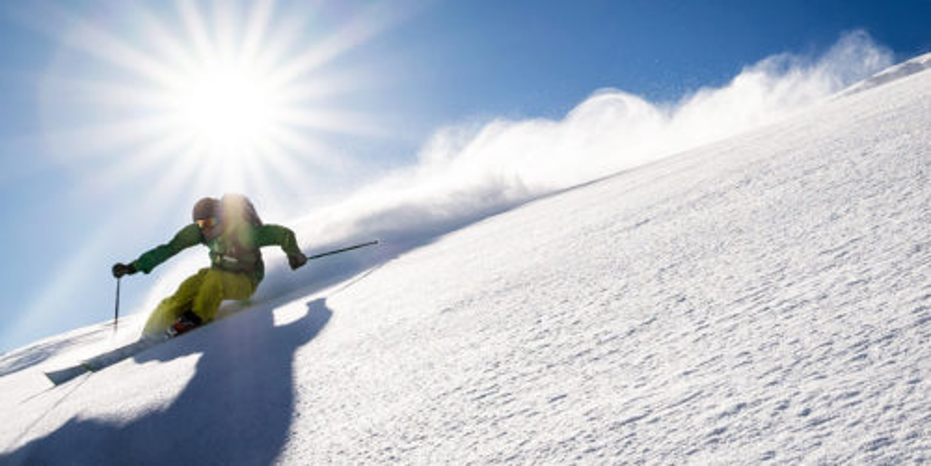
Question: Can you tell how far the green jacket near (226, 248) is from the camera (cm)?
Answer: 443.0 centimetres

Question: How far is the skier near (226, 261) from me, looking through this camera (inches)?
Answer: 173.2 inches

